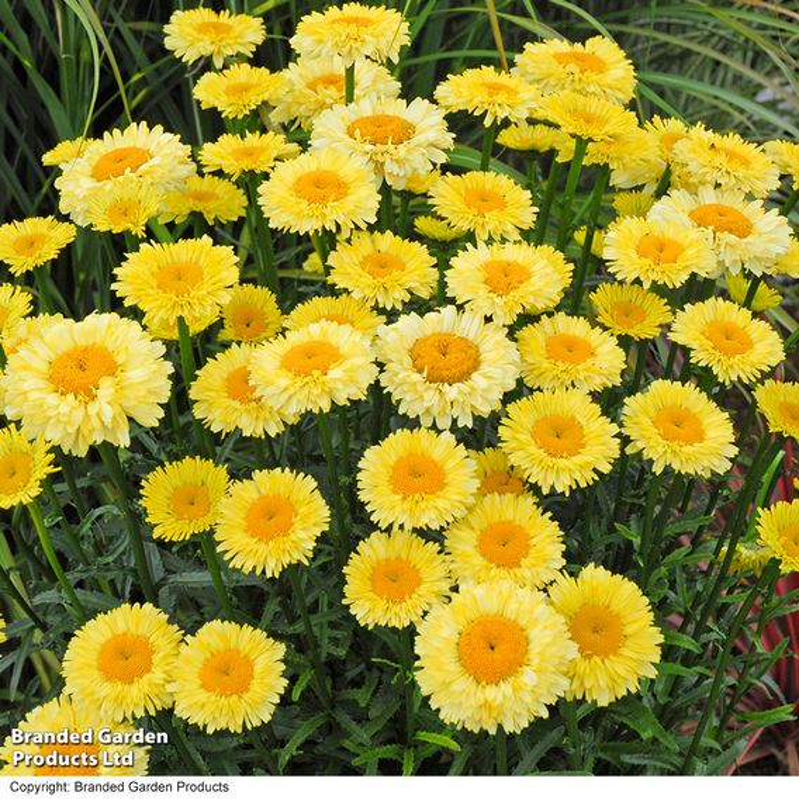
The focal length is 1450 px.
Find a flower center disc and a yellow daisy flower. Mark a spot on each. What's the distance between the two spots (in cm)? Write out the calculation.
Flower center disc: pixel (445, 358), depth ~ 70.4 cm
Yellow daisy flower: pixel (494, 657), depth ~ 62.0 cm
Gap in the image plane ~ 13.2 cm
Depth gap = 70.4 - 62.0 = 8.4 cm
Straight-line distance = sqrt(gap in the image plane**2 + depth gap**2) = sqrt(13.2**2 + 8.4**2) = 15.6 cm
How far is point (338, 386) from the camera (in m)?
0.676
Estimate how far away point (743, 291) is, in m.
0.842
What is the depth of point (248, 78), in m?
0.854
